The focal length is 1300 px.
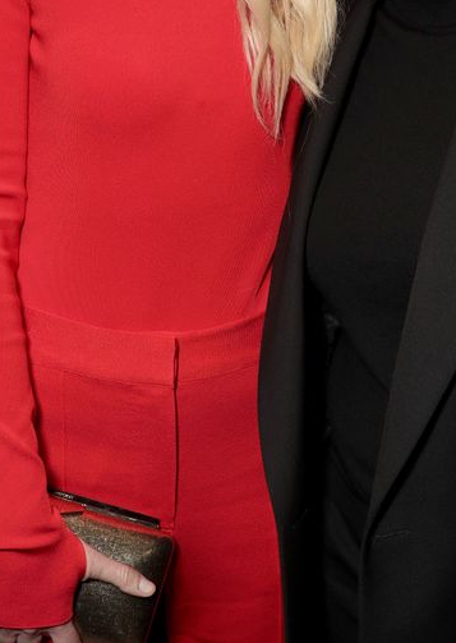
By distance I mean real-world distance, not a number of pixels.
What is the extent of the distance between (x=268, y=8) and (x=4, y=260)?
440 millimetres

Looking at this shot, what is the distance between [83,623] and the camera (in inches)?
63.9

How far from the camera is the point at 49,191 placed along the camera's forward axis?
63.1 inches

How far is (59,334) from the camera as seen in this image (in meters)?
1.63

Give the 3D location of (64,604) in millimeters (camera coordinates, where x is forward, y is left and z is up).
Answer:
(1600, 190, -329)

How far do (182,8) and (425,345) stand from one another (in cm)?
54

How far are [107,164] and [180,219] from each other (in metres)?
0.11

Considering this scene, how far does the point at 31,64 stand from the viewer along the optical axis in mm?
1580

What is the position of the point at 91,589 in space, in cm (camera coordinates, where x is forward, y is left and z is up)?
(162, 16, -32)

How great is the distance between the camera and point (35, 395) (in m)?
1.65

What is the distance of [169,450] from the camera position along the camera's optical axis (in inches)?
65.1

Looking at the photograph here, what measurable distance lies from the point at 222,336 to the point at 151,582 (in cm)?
30

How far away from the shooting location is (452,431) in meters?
1.36

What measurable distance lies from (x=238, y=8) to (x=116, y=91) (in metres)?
0.19

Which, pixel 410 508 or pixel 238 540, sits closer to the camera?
pixel 410 508

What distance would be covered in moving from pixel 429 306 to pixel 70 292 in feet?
1.67

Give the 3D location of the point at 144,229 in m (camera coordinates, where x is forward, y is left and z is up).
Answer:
(1.59, 0.10, 0.11)

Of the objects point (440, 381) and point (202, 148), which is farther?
point (202, 148)

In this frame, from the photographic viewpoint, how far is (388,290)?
4.64 ft

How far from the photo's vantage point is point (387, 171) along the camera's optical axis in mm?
1418
